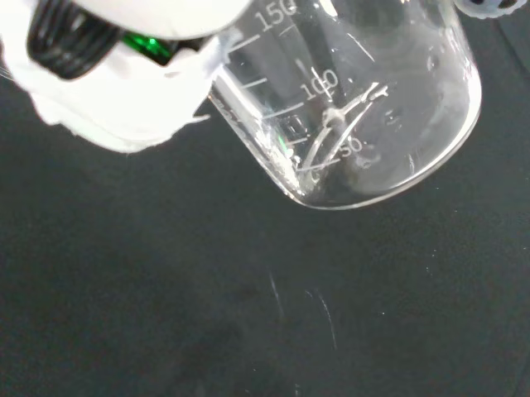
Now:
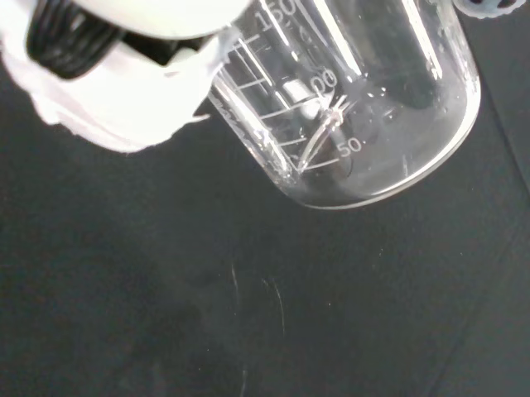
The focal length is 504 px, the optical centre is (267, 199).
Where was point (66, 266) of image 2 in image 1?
[97, 290]
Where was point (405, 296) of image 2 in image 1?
[467, 299]
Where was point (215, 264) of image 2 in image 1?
[253, 277]
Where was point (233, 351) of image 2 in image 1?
[281, 370]
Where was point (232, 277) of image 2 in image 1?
[272, 290]
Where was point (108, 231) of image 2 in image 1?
[137, 251]
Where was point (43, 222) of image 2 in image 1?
[70, 247]
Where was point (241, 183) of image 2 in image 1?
[271, 191]
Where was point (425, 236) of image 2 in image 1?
[481, 233]
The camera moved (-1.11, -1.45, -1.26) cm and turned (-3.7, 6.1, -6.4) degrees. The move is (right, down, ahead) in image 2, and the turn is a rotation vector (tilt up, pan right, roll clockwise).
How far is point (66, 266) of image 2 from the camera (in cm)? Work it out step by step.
Same point in image 1: (97, 290)
Lens distortion: small
Without the rotation = (97, 290) rotated by (3.7, -6.1, 6.4) degrees = (29, 237)
Disparity in x = 29 - 66 = -37 px
Pixels from centre = 29 - 267 = -238 px
Depth = (focal length * move right - pixels from centre * move ahead) / disparity = (504 * (-1.11) - (-238) * (-1.26)) / (-37) = (-559.44 - 299.88) / (-37) = -859.32 / (-37) = 23.2 cm
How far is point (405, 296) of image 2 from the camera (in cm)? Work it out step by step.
Same point in image 1: (467, 299)
Lens distortion: small
Without the rotation = (467, 299) rotated by (3.7, -6.1, 6.4) degrees = (395, 280)
Disparity in y = 280 - 296 = -16 px
Pixels from centre = 280 - 199 = 81 px
Depth = (focal length * move down - pixels from centre * move ahead) / disparity = (504 * (-1.45) - 81 * (-1.26)) / (-16) = (-730.8 - (-102.06)) / (-16) = -628.74 / (-16) = 39.3 cm
